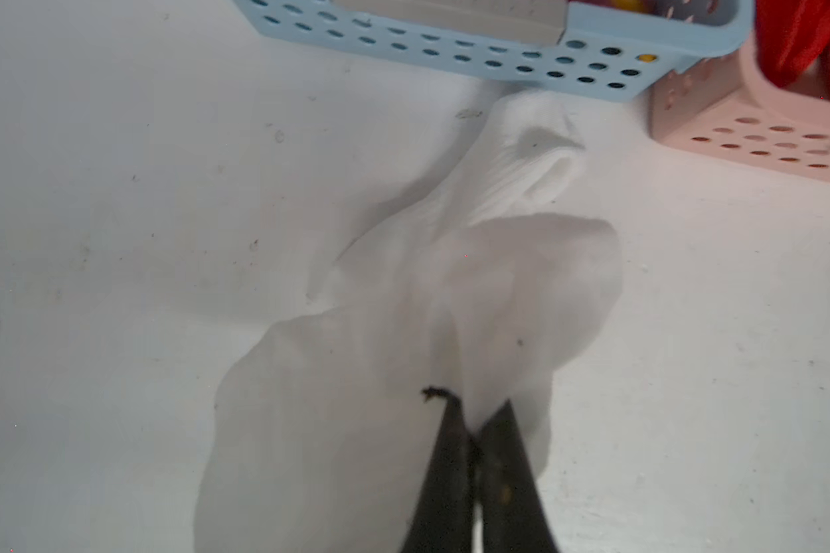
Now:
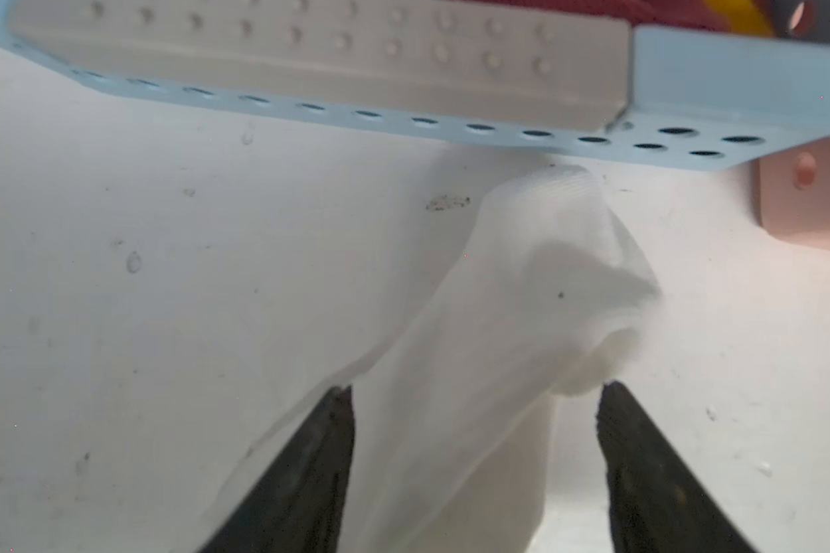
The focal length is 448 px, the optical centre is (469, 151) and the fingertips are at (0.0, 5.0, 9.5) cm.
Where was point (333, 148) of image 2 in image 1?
[399, 78]
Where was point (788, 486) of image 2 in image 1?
[654, 277]
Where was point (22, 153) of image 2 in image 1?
[209, 68]
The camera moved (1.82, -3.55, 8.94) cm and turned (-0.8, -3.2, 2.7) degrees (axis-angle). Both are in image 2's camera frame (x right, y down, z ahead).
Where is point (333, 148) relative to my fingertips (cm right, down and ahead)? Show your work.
Same point in image 1: (399, 78)
Lens distortion: small
Without the rotation = (399, 78) rotated by (0.8, 3.2, -2.7) degrees = (421, 75)
Shift in x = 421 − 333 = 88 px
Pixels from centre = 421 − 469 = -48 px
Depth = (focal length × move right − pixels from centre × move ahead) ÷ shift = (448 × 1.82 − (-48) × 8.94) ÷ 88 = (815.36 − (-429.12)) ÷ 88 = 1244.48 ÷ 88 = 14.1 cm
Right of the camera = (x − centre x) × depth ÷ focal length = (333 − 469) × 14.1 ÷ 448 = -4.3 cm
Down from the camera = (y − centre y) × depth ÷ focal length = (148 − 151) × 14.1 ÷ 448 = -0.1 cm
Offset = (right, down, depth) − fingertips = (-4.3, -0.1, 14.1) − (0.0, 5.0, 9.5) = (-4.3, -5.1, 4.6) cm
If I closed now, would that point be between the fingertips? no
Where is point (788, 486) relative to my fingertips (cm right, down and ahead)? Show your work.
Same point in image 1: (654, 277)
Lens distortion: small
Without the rotation = (654, 277) rotated by (0.8, 3.2, -2.7) degrees = (689, 264)
Shift in y = 264 − 486 = -222 px
Pixels from centre = 264 − 151 = 113 px
Depth = (focal length × move down − pixels from centre × move ahead) ÷ shift = (448 × (-3.55) − 113 × 8.94) ÷ (-222) = (-1590.4 − 1010.22) ÷ (-222) = -2600.62 ÷ (-222) = 11.7 cm
Right of the camera ≈ 8.4 cm
Down from the camera ≈ 8.2 cm
Offset = (right, down, depth) − fingertips = (8.4, 8.2, 11.7) − (0.0, 5.0, 9.5) = (8.4, 3.2, 2.2) cm
If I closed now, would that point be between the fingertips? no
